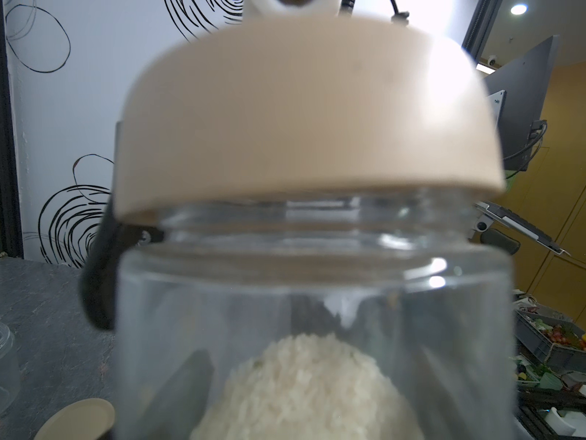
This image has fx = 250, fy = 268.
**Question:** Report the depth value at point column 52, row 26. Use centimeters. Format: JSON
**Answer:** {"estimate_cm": 55}

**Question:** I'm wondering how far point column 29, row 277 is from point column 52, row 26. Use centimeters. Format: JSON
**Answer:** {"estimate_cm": 51}

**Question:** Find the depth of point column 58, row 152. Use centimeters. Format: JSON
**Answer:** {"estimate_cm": 63}

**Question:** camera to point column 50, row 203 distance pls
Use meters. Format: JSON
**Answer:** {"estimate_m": 0.66}

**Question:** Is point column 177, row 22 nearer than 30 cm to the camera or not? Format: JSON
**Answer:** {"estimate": false}

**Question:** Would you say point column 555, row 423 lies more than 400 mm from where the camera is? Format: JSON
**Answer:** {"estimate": true}

